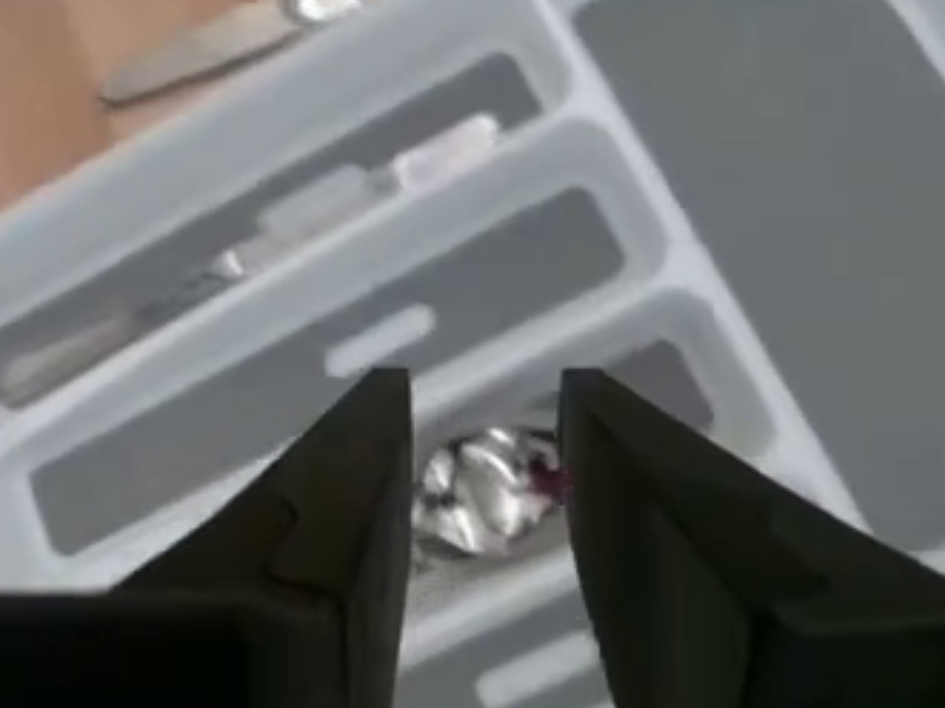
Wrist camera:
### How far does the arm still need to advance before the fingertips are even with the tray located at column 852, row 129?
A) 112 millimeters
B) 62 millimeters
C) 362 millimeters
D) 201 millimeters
D

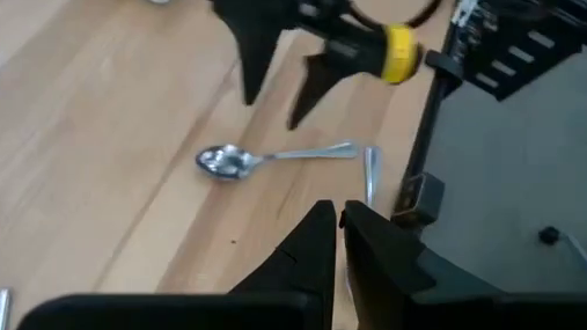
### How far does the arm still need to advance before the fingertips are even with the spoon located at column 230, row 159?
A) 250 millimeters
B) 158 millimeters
A

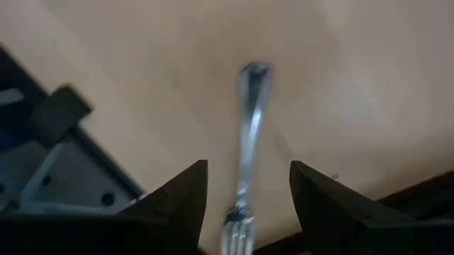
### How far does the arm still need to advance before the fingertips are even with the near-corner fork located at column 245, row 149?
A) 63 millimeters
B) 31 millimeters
A

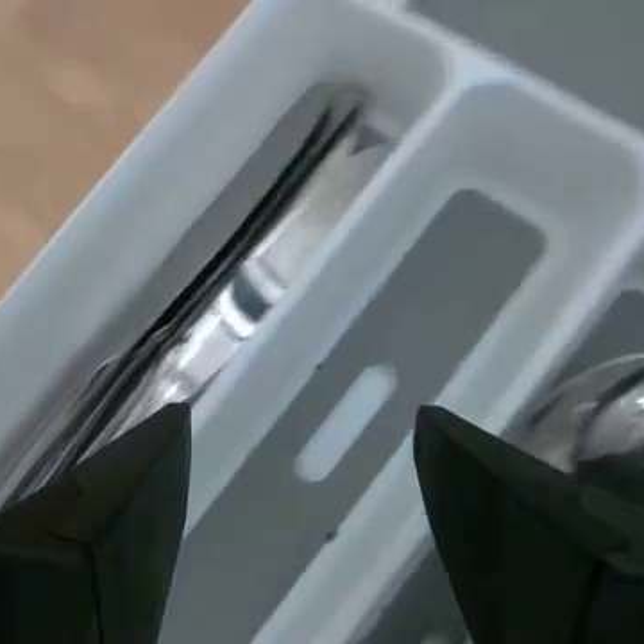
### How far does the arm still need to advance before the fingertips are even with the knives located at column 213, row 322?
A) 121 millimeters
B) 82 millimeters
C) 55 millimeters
B

